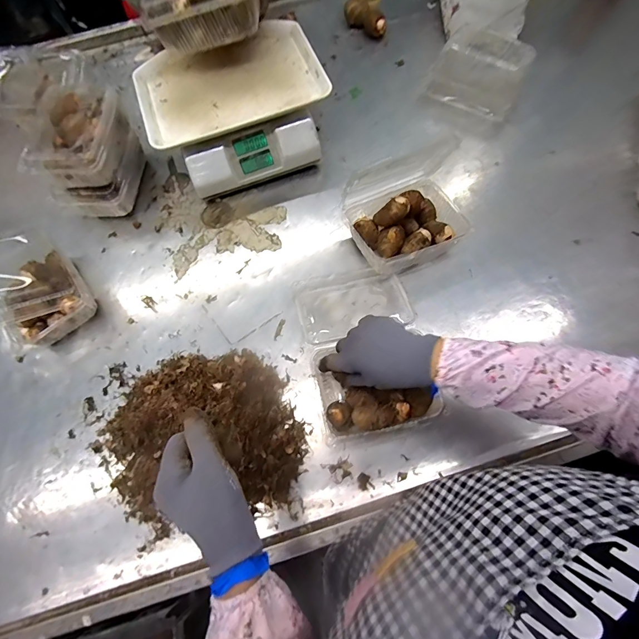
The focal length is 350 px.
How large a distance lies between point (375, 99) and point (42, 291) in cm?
70.4

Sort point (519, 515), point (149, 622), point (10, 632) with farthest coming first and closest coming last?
point (10, 632) → point (149, 622) → point (519, 515)

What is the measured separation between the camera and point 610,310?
566mm

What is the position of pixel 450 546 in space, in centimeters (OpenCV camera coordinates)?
(8.8, 15.3, 23.9)

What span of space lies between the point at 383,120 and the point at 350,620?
779mm

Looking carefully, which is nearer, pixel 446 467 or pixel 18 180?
pixel 446 467

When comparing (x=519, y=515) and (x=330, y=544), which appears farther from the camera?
(x=330, y=544)

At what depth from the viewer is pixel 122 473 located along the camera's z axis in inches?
19.63

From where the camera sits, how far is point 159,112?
56.8cm

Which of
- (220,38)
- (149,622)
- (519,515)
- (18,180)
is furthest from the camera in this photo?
(18,180)

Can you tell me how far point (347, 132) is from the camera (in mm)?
713

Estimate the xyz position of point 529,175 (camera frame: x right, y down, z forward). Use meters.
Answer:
(0.376, -0.259, 0.634)

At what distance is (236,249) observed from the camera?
0.613m

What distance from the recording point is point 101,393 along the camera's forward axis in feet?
1.771

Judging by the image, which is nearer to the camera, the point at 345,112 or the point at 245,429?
the point at 245,429

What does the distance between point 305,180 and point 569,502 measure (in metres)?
0.609

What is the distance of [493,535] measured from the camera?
22.4 cm

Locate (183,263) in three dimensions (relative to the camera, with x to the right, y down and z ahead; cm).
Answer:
(-23.4, -9.8, 61.0)

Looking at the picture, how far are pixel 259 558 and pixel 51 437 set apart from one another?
410 mm

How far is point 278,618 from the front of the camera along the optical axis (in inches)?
11.30

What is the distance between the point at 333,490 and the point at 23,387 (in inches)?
19.71

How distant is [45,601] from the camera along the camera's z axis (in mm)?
444

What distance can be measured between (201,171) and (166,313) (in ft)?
0.801
